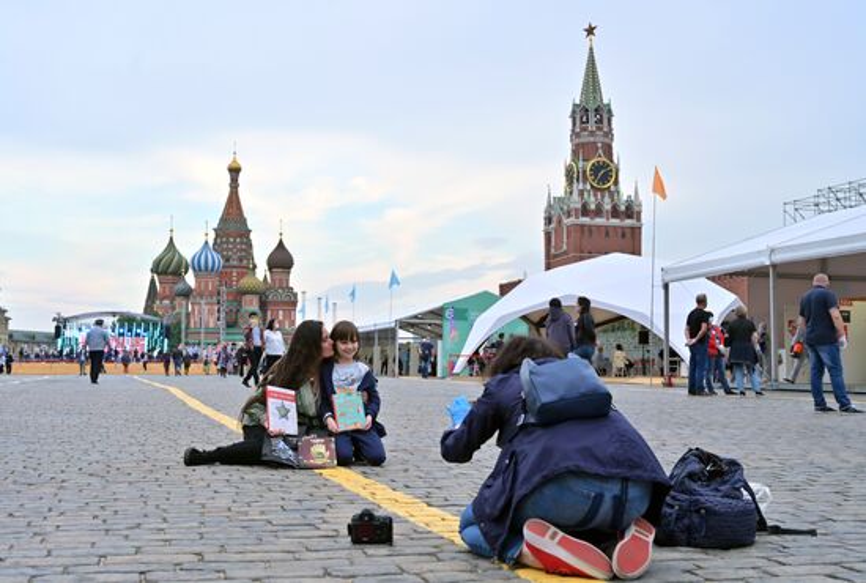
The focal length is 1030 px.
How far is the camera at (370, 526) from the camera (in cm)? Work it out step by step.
Edge pixels: (347, 526), (393, 526)
Actual span ≈ 19.4 cm
Span in the image = 393 - 347 = 46 px
Distance = focal length · actual span / span in the image = 1030 · 19.4 / 46 = 434.4 cm
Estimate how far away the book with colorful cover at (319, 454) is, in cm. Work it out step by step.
Edge pixels: (296, 451), (336, 451)
Actual span ≈ 27.2 cm
Span in the image = 336 - 296 = 40 px
Distance = focal length · actual span / span in the image = 1030 · 27.2 / 40 = 700.4 cm
